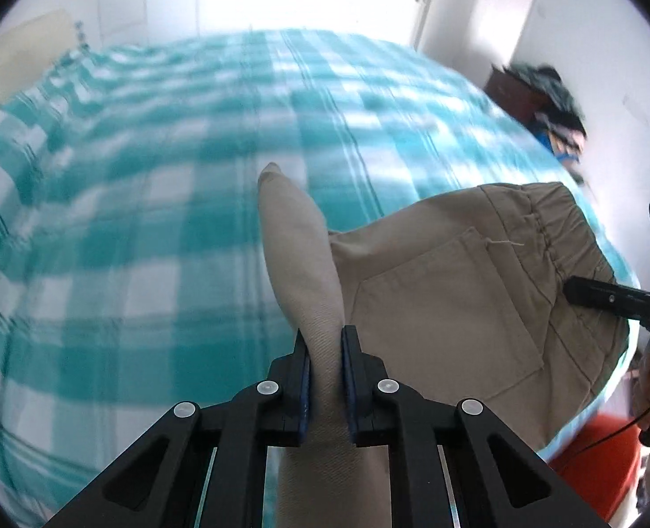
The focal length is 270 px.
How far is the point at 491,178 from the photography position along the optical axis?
0.474 m

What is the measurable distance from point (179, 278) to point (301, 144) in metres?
0.290

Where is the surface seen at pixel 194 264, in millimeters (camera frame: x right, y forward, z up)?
(-154, 296, 0)

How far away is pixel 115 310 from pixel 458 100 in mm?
1015

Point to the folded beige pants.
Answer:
(452, 298)

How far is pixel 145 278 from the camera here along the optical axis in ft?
0.909

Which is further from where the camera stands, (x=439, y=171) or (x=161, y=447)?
(x=439, y=171)

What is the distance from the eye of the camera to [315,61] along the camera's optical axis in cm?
71.0

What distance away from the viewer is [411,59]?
925 millimetres

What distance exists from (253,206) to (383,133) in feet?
1.007

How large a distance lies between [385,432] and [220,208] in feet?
1.113

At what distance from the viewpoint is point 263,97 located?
1.732 ft

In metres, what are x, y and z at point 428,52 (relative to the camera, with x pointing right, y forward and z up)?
(1.048, 1.996, 2.138)

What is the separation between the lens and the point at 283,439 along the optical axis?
6.6 centimetres

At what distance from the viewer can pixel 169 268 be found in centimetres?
28.8

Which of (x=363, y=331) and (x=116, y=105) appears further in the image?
(x=116, y=105)

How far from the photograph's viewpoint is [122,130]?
16.61 inches

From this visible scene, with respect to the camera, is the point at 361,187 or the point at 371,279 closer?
the point at 371,279
